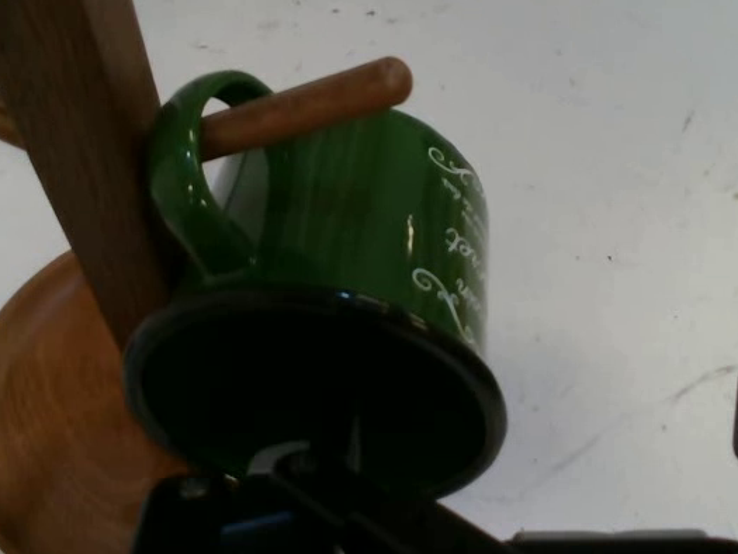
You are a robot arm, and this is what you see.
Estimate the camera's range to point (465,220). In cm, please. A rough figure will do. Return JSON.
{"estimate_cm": 21}
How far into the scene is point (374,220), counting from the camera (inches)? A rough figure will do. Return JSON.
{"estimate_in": 8}
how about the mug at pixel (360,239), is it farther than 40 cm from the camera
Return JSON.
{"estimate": false}
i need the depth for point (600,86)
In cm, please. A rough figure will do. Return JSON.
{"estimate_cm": 40}
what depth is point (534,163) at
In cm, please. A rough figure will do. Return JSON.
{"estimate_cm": 37}
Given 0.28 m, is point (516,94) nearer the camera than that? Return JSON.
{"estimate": false}
